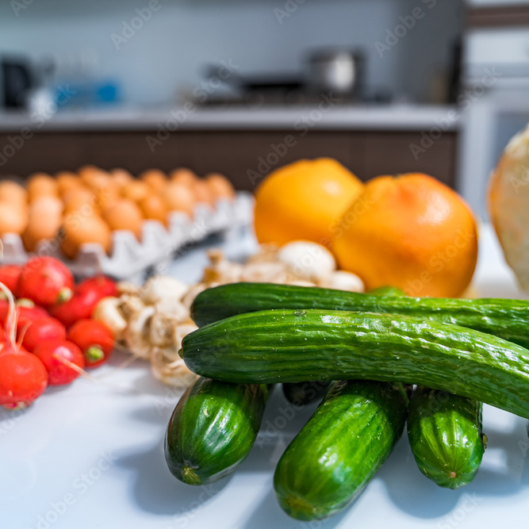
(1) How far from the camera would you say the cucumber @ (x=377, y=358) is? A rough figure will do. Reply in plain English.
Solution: I'd say 343 millimetres.
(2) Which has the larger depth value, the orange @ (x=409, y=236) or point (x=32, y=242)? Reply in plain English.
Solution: My answer is point (x=32, y=242).
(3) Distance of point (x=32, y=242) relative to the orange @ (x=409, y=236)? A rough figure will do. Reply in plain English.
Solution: 300 millimetres or so.
